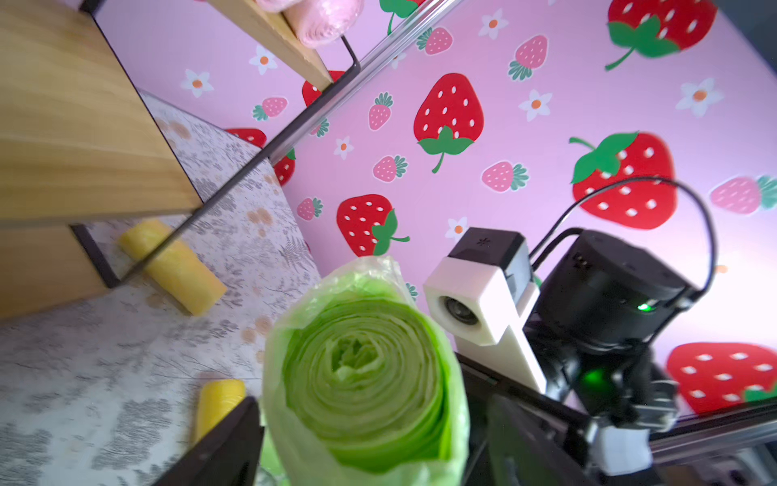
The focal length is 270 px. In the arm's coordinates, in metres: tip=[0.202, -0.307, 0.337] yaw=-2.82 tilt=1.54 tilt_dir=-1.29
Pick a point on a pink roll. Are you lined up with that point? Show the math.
Pink roll: pixel (319, 19)
Going straight down, the gripper lands: below the picture
Gap right in the picture ≈ -0.121 m
Gap up in the picture ≈ 0.152 m
Picture right, in the arm's axes = (cos(yaw), sin(yaw)) = (cos(-2.82), sin(-2.82)) = (-0.949, -0.316)
Picture up, in the arm's axes = (-sin(yaw), cos(yaw)) = (0.316, -0.949)
Move = gap right × picture right + gap up × picture up = -0.121 × (-0.949, -0.316) + 0.152 × (0.316, -0.949) = (0.163, -0.106) m
Goal = tip + move = (0.202, -0.307) + (0.163, -0.106) = (0.365, -0.413) m
Distance to move = √(0.163² + (-0.106)²) = 0.194 m
Lined up (within 0.02 m)? 0.194 ≥ 0.02, so no
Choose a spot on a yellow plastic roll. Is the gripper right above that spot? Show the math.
Yellow plastic roll: pixel (176, 269)
Going straight down, the gripper lands: below the picture
Gap right in the picture ≈ -0.078 m
Gap up in the picture ≈ 0.243 m
Picture right, in the arm's axes = (cos(yaw), sin(yaw)) = (cos(-2.82), sin(-2.82)) = (-0.949, -0.316)
Picture up, in the arm's axes = (-sin(yaw), cos(yaw)) = (0.316, -0.949)
Move = gap right × picture right + gap up × picture up = -0.078 × (-0.949, -0.316) + 0.243 × (0.316, -0.949) = (0.151, -0.206) m
Goal = tip + move = (0.202, -0.307) + (0.151, -0.206) = (0.353, -0.513) m
Distance to move = √(0.151² + (-0.206)²) = 0.255 m
Lined up (within 0.02 m)? 0.255 ≥ 0.02, so no
